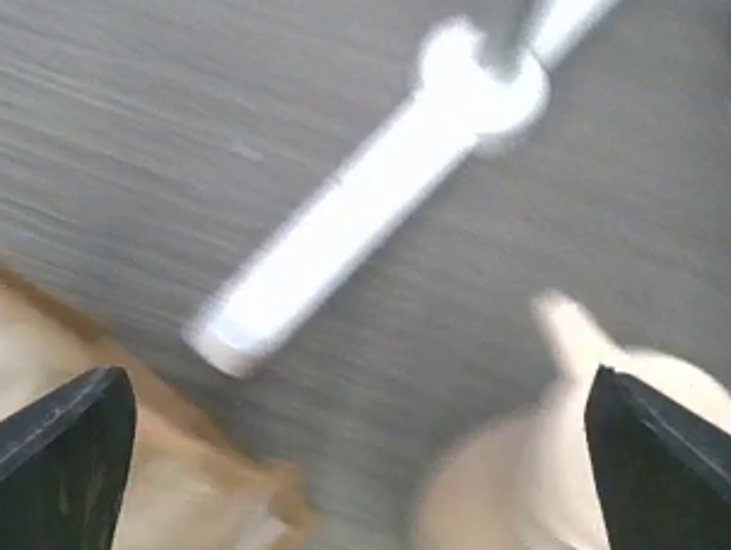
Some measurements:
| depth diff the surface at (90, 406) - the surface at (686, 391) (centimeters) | -8.2 |
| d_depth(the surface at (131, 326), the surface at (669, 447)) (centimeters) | 32.2 |
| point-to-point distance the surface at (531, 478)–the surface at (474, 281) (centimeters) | 22.6 |
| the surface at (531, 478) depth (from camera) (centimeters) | 22.4 |
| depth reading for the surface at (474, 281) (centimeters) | 44.5 |
